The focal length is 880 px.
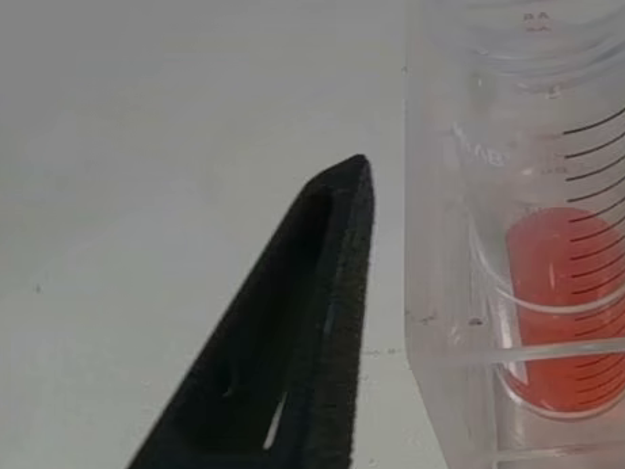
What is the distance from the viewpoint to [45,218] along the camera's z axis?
0.276m

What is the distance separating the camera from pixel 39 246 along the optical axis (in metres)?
0.271

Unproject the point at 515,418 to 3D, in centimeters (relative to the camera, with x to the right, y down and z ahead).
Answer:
(4.8, 4.3, 20.1)

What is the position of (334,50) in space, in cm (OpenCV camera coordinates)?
(0.8, -6.0, 29.0)

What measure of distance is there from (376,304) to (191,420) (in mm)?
150

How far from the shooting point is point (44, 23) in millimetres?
331

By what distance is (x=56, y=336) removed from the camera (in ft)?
0.823

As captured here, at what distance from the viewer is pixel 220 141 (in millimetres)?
278

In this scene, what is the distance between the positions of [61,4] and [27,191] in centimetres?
8.6

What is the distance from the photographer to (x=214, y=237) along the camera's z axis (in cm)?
25.7

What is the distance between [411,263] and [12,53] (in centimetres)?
17.0

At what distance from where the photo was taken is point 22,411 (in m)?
0.240

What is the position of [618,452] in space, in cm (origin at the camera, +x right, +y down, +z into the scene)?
(6.9, 5.0, 19.0)

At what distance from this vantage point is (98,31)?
1.055 feet

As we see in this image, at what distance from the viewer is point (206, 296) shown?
24.6 cm
